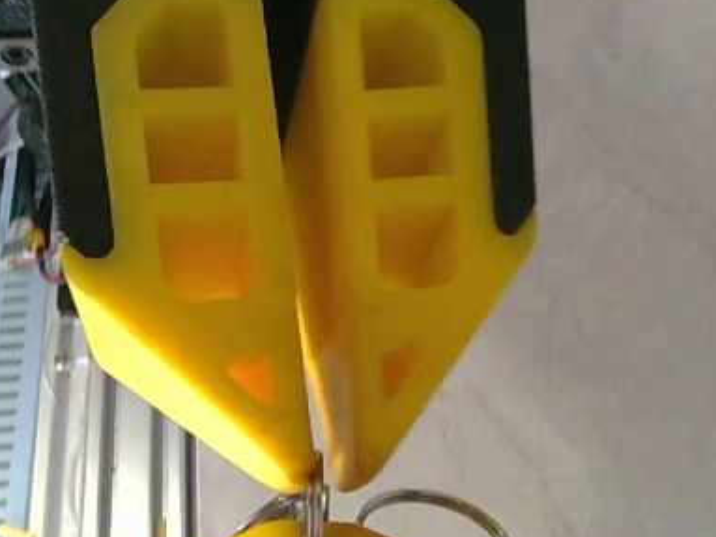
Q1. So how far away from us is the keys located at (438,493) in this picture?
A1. 42.3 cm, roughly.

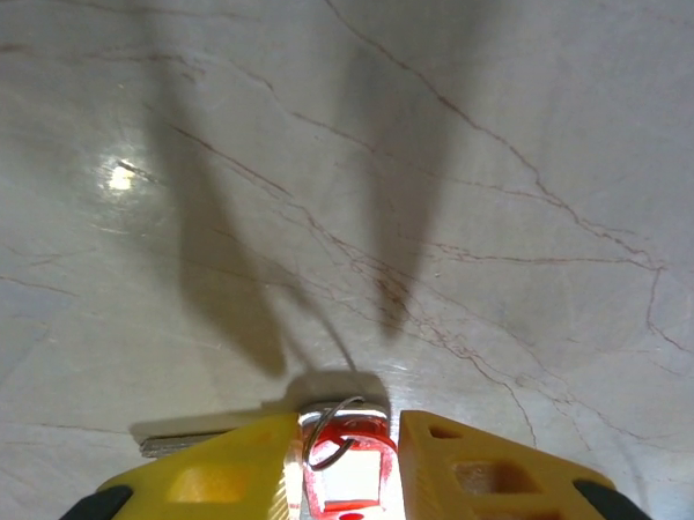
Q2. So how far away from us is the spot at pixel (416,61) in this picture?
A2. 5.6 cm, roughly.

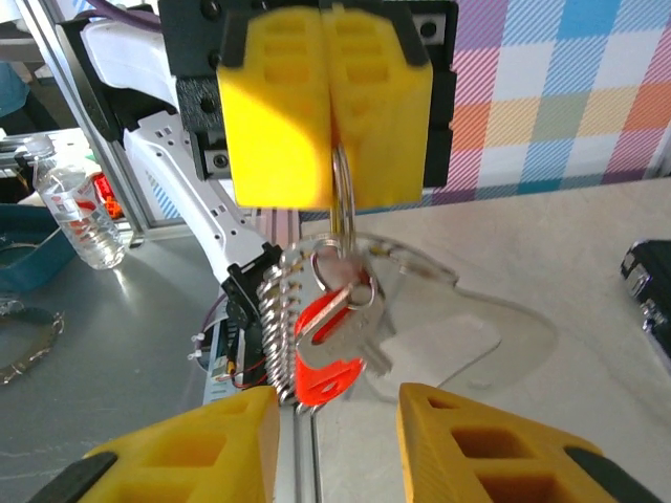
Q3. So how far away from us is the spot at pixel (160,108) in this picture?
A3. 44.9 cm, roughly.

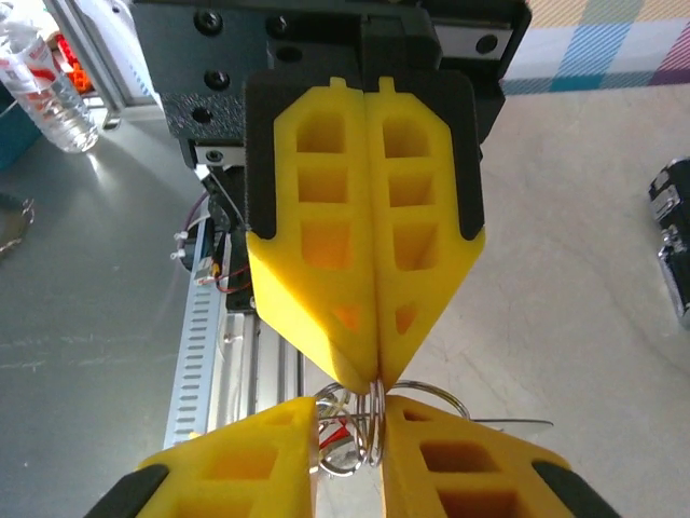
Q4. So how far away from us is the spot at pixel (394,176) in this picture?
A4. 8.8 cm, roughly.

